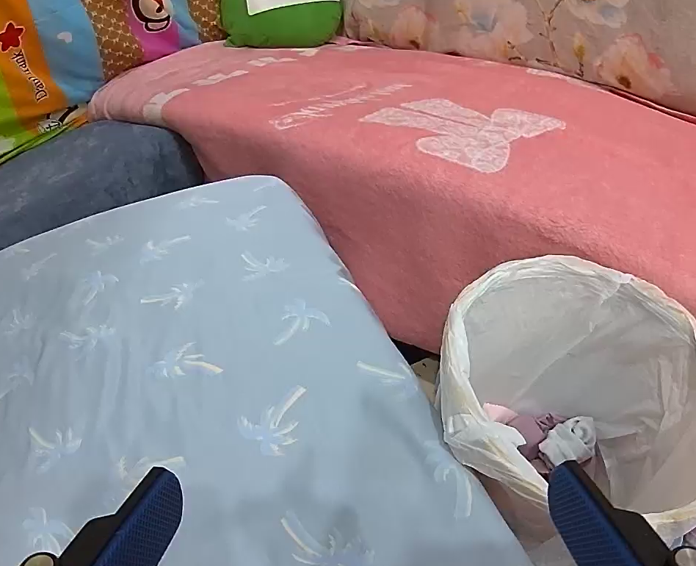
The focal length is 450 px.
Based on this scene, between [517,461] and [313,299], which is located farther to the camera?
[313,299]

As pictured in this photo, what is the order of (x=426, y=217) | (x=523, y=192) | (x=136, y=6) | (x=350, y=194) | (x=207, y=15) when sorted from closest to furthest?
(x=523, y=192) → (x=426, y=217) → (x=350, y=194) → (x=136, y=6) → (x=207, y=15)

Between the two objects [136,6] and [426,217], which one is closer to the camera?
[426,217]

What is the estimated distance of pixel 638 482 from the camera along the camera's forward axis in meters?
0.342

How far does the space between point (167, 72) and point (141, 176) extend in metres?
0.386

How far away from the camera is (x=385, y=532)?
211mm

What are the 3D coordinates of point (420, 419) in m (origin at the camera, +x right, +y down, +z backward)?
(0.045, 0.084, -0.268)

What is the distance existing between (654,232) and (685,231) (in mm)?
51

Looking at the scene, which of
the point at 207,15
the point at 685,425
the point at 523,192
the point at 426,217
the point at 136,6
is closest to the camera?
the point at 685,425

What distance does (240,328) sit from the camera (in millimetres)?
341

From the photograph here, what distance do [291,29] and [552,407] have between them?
1.172 m

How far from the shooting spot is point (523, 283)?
0.368 metres

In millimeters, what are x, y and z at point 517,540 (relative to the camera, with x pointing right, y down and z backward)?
(91, 137, -202)

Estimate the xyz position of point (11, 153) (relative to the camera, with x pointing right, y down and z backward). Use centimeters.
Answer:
(-80.2, -33.8, -83.0)

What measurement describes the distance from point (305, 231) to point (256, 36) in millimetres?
983

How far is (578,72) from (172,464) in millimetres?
1069

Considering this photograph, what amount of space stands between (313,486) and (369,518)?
0.037 meters

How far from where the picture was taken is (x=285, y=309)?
35.7cm

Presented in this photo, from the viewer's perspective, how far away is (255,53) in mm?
1058

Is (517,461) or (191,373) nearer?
(517,461)

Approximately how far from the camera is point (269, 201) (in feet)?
1.664

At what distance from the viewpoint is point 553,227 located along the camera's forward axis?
1.292 feet

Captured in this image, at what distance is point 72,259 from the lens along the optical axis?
17.20 inches
